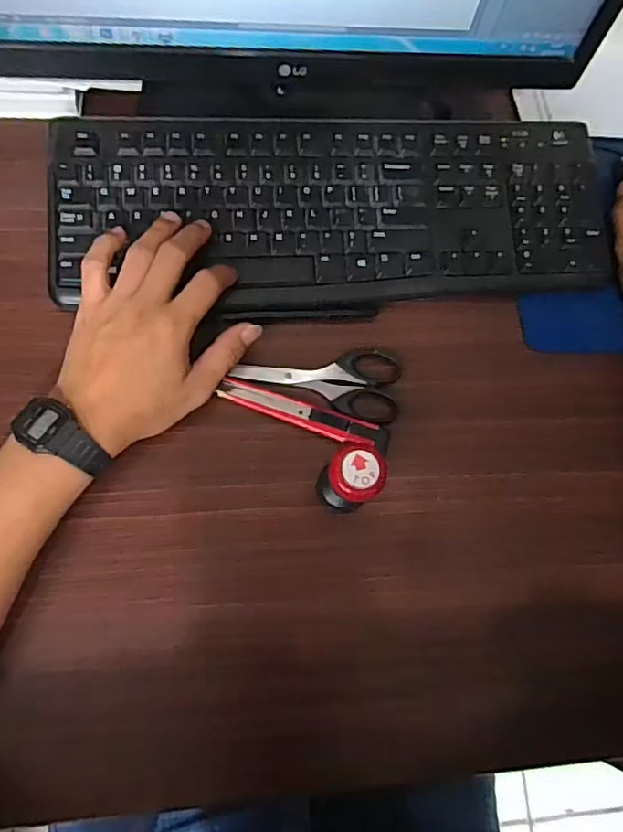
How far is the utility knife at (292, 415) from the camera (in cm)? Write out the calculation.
Opposite edges: (219, 384), (388, 446)
Physical size across the line of sight ~ 13.1 cm
Size in pixels = sqrt((388 - 219)**2 + (446 - 384)**2) = 180 px
Focal length ~ 560 px
Distance = focal length * physical size / size in pixels = 560 * 13.1 / 180 = 40.8 cm
